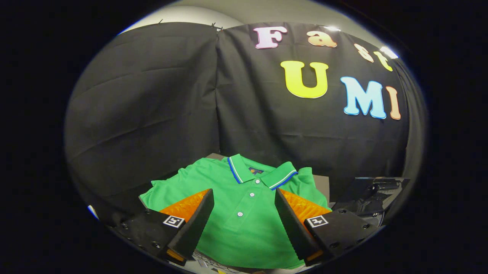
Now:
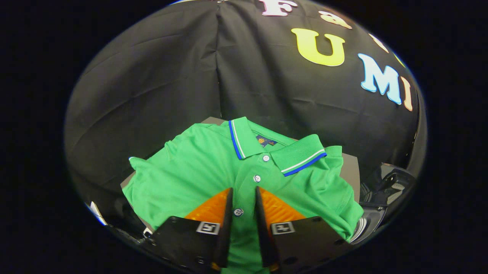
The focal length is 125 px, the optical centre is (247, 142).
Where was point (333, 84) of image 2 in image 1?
[317, 116]
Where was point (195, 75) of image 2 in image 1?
[197, 113]
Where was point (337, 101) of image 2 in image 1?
[322, 131]
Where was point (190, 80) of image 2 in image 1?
[193, 117]
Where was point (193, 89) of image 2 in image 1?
[196, 125]
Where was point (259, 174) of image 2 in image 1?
[253, 192]
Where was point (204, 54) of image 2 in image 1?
[205, 92]
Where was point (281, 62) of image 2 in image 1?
[271, 101]
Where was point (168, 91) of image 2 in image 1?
[174, 125]
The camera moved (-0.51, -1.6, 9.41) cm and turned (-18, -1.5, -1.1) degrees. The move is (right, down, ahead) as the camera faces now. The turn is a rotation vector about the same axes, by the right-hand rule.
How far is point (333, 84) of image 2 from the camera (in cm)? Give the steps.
Same point in image 1: (317, 116)
Lens distortion: too large to triangulate
Depth by eye ≈ 50.7 cm
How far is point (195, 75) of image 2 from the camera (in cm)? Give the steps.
Same point in image 1: (197, 113)
Lens distortion: too large to triangulate
Depth by eye ≈ 57.6 cm
